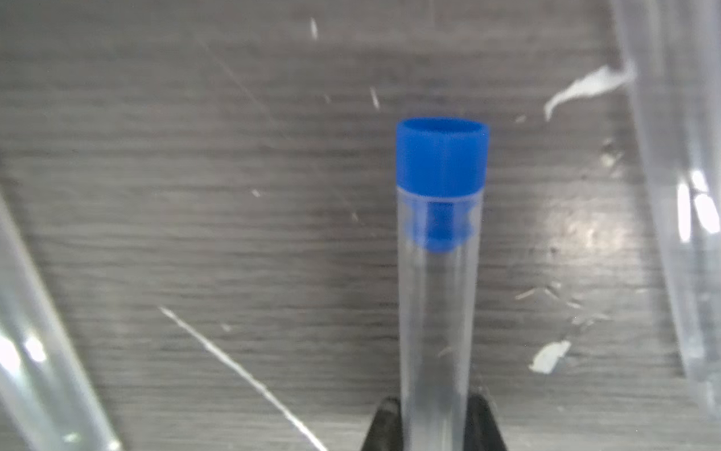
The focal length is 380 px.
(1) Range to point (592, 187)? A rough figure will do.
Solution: Approx. 0.07 m.
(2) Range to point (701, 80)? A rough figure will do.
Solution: Approx. 0.06 m.
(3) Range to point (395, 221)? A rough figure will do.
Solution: Approx. 0.09 m.
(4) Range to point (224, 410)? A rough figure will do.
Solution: Approx. 0.12 m.
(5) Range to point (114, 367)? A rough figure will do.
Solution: Approx. 0.12 m.
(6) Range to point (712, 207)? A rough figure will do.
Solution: Approx. 0.07 m.
